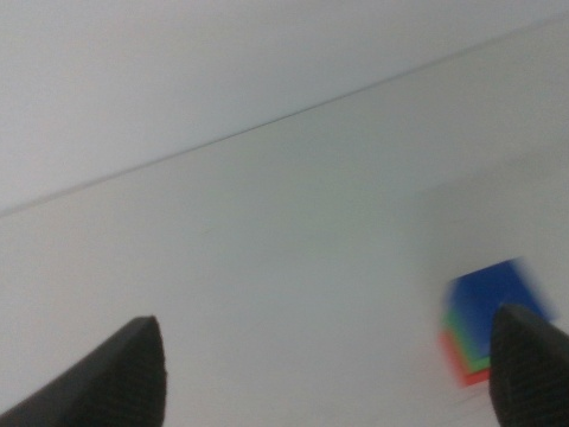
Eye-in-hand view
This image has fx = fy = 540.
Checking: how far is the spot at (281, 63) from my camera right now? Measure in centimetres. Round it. The spot at (281, 63) sits about 59 centimetres away.
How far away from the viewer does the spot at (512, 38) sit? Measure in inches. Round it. 26 inches, roughly.
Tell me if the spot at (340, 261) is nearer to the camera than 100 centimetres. yes
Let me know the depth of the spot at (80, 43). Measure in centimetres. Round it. Roughly 50 centimetres.
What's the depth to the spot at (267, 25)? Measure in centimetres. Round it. The spot at (267, 25) sits about 54 centimetres away.
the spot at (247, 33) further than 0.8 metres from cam no
